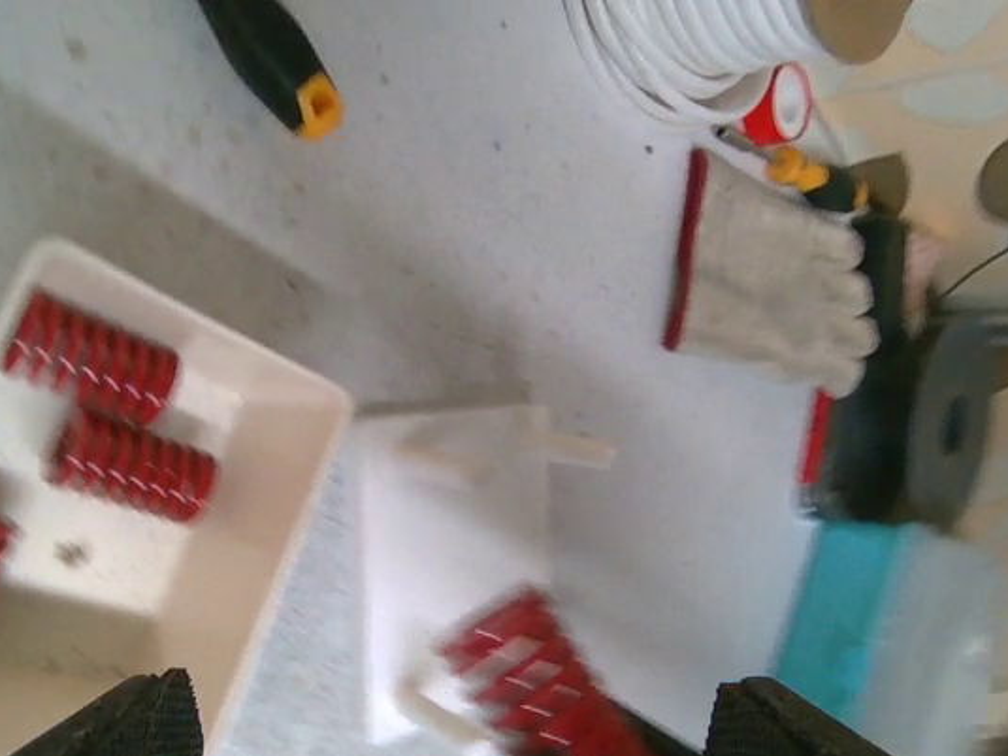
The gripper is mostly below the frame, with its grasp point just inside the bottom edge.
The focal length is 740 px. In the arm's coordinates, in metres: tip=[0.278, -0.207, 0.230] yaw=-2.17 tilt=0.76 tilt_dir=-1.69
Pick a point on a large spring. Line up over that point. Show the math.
Large spring: pixel (119, 372)
Where the gripper would land: (70, 501)
Offset right in the picture ≈ 0.012 m
Offset up in the picture ≈ 0.046 m
Picture right, in the arm's axes = (cos(yaw), sin(yaw)) = (cos(-2.17), sin(-2.17)) = (-0.564, -0.826)
Picture up, in the arm's axes = (-sin(yaw), cos(yaw)) = (0.826, -0.564)
Move = offset right · picture right + offset up · picture up = 0.012 · (-0.564, -0.826) + 0.046 · (0.826, -0.564) = (0.031, -0.036) m
Target = tip + move = (0.278, -0.207) + (0.031, -0.036) = (0.309, -0.243) m
Length of the move = √(0.031² + (-0.036)²) = 0.048 m
Lined up already (within 0.02 m)? 0.048 ≥ 0.02, so no
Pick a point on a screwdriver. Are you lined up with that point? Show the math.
Screwdriver: pixel (262, 38)
Where the gripper would land: (70, 501)
Offset right in the picture ≈ 0.071 m
Offset up in the picture ≈ 0.168 m
Picture right, in the arm's axes = (cos(yaw), sin(yaw)) = (cos(-2.17), sin(-2.17)) = (-0.564, -0.826)
Picture up, in the arm's axes = (-sin(yaw), cos(yaw)) = (0.826, -0.564)
Move = offset right · picture right + offset up · picture up = 0.071 · (-0.564, -0.826) + 0.168 · (0.826, -0.564) = (0.099, -0.153) m
Target = tip + move = (0.278, -0.207) + (0.099, -0.153) = (0.377, -0.360) m
Length of the move = √(0.099² + (-0.153)²) = 0.182 m
Lined up (within 0.02 m)? 0.182 ≥ 0.02, so no
